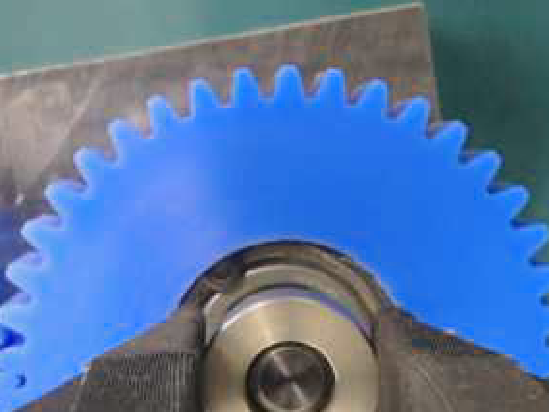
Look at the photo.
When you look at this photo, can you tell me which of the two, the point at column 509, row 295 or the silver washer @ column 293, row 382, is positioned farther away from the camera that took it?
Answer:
point at column 509, row 295
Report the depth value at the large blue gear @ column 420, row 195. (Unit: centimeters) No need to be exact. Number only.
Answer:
18
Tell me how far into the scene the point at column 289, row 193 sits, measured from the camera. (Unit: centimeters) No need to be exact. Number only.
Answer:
17
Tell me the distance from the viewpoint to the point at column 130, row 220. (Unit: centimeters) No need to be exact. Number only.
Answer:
17
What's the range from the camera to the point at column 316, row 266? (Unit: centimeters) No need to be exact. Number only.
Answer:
17
